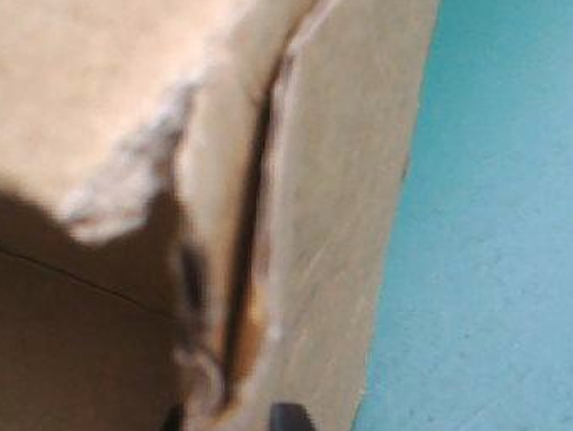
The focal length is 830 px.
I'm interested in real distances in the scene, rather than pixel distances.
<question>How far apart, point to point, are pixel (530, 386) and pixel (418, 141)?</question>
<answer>Best guess: 0.099 metres.</answer>
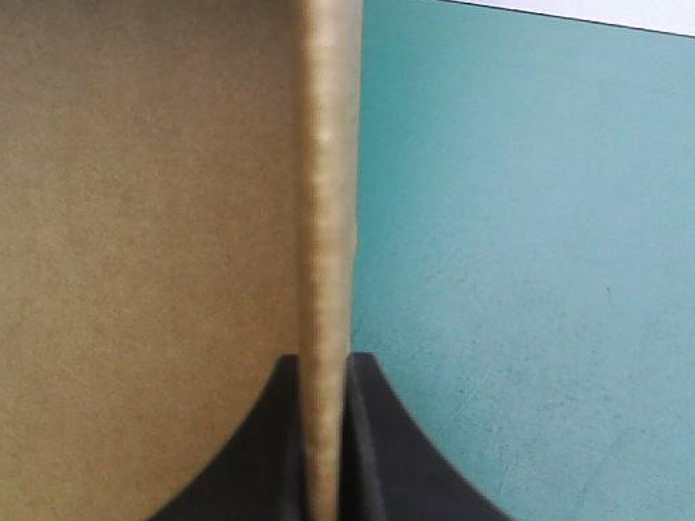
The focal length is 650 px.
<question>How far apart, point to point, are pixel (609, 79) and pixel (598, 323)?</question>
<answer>Best guess: 0.193 metres.</answer>
